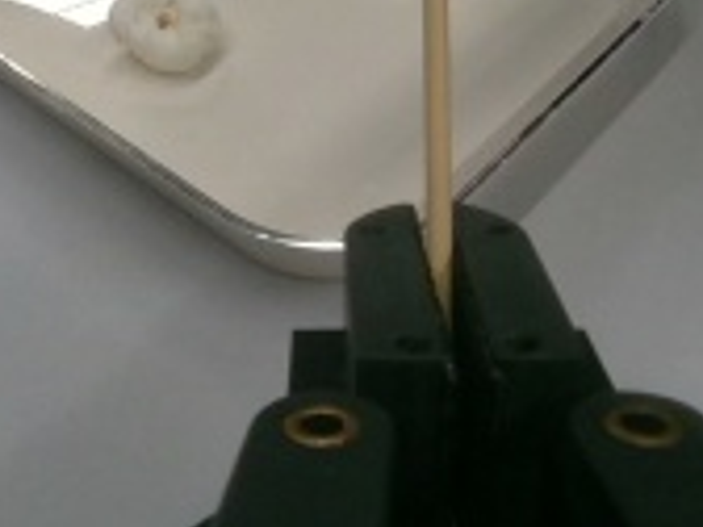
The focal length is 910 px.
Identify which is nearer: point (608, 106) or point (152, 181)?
point (152, 181)

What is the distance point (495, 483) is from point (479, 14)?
169 mm

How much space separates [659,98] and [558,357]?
15.6 cm

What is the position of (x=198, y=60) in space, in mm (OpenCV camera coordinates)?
(-34, -46, 201)

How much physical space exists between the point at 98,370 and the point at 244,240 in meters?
0.034

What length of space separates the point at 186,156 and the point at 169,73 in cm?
2.6

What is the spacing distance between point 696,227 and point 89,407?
125 millimetres

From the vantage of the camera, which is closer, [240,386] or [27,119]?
[240,386]

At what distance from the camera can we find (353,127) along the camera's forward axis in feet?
0.647

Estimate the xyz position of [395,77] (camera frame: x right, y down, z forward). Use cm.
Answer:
(1.0, -4.3, 20.8)

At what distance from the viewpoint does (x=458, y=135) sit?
7.80 inches

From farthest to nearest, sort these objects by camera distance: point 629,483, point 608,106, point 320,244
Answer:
1. point 608,106
2. point 320,244
3. point 629,483

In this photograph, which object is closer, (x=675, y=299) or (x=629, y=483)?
(x=629, y=483)

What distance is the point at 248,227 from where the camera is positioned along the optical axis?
15.6 centimetres

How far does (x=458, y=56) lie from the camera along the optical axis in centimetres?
21.4

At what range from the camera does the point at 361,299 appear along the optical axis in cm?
8.6

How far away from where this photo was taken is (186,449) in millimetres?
150

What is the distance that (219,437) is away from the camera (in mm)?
152

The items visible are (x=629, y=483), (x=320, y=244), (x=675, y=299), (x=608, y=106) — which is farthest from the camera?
(x=608, y=106)

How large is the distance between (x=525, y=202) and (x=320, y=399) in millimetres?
123

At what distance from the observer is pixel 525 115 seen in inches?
7.99

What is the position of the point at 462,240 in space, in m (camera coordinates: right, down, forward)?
(0.011, -0.002, 0.094)

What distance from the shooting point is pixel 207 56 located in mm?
208
